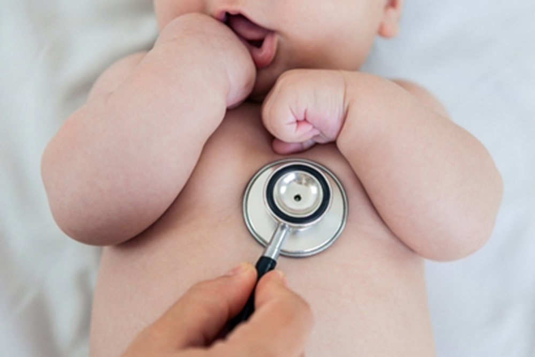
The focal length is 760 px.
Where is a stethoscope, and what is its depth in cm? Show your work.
Location: (291, 213)
Edges: (232, 327), (319, 165)
Span in pixels = sqrt((319 - 232)**2 + (327 - 165)**2) = 184 px
True span ~ 7.9 cm
Distance = focal length * true span / span in pixels = 760 * 7.9 / 184 = 32.6 cm
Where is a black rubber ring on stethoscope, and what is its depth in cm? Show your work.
Location: (298, 219)
Edges: (266, 191), (330, 198)
Span in pixels = sqrt((330 - 266)**2 + (198 - 191)**2) = 64 px
True span ~ 2.7 cm
Distance = focal length * true span / span in pixels = 760 * 2.7 / 64 = 32.1 cm
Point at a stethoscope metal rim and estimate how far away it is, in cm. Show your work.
Location: (334, 194)
Edges: (243, 197), (346, 215)
Span in pixels = sqrt((346 - 243)**2 + (215 - 197)**2) = 105 px
True span ~ 4.6 cm
Distance = focal length * true span / span in pixels = 760 * 4.6 / 105 = 33.3 cm
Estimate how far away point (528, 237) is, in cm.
41.4
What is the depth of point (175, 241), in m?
0.336
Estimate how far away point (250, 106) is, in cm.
38.8
